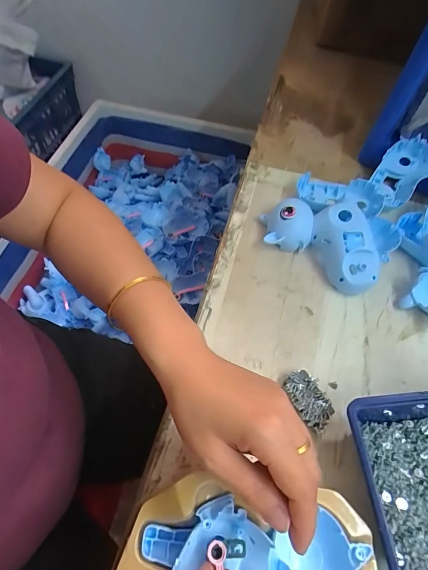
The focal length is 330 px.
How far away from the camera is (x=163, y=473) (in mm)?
298

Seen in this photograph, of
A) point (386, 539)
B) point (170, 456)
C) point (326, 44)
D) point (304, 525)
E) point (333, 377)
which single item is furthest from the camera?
point (326, 44)

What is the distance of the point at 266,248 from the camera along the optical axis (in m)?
0.45

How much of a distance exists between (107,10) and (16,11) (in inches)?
11.07

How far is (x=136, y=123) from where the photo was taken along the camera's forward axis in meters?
1.11

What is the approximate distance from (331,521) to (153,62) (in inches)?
50.39

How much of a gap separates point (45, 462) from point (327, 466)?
266 mm

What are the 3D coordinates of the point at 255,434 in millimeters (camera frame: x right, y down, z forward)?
(25, 89, 196)

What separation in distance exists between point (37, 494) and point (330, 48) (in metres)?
1.01

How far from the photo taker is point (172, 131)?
1.09 metres

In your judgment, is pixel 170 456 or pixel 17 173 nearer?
pixel 17 173

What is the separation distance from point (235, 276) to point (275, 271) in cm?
5.0

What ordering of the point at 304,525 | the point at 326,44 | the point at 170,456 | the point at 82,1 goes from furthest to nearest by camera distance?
the point at 82,1
the point at 326,44
the point at 170,456
the point at 304,525

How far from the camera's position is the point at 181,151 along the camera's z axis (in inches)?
44.82

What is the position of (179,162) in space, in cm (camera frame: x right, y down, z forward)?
(-12.4, -44.0, 119.1)

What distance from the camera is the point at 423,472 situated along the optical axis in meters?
0.30

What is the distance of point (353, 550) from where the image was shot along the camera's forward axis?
23.8 cm

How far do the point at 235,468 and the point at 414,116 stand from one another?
56.7cm

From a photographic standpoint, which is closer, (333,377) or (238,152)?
(333,377)

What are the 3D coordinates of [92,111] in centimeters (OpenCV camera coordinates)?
(-40.0, -57.1, 109.1)

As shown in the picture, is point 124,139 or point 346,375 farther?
point 124,139

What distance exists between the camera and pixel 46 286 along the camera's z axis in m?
0.86

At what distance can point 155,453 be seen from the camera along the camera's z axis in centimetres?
30.7
